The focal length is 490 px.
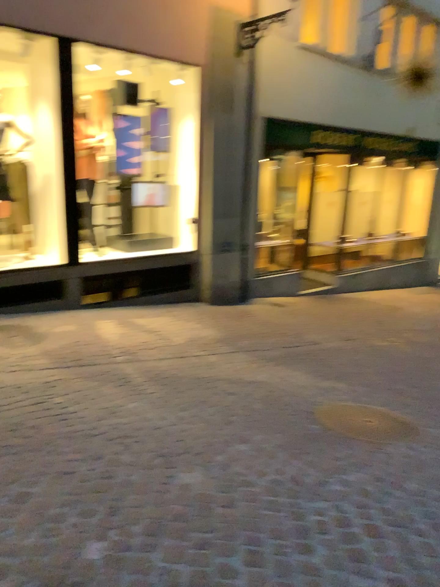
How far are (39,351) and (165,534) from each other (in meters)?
2.62

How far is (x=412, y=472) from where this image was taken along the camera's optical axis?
2609 millimetres

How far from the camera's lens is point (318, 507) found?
7.23ft

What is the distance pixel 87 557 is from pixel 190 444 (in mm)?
1005

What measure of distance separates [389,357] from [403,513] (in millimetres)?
2887

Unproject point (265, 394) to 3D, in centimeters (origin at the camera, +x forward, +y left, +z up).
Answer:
(367, -35, -81)

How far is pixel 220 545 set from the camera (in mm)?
1882

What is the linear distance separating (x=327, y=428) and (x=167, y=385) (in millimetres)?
1221

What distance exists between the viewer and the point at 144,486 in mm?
2248

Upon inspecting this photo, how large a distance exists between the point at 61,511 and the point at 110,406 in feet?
3.79

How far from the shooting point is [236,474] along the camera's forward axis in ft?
7.95

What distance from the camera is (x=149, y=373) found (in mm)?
3867

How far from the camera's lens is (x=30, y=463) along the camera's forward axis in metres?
2.36

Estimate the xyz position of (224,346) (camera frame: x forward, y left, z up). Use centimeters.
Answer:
(493, -6, -60)

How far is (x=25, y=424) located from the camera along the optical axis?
276cm

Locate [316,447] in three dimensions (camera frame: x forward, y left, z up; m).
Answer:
(2.83, -0.57, -0.93)

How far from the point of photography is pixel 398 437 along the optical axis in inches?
121
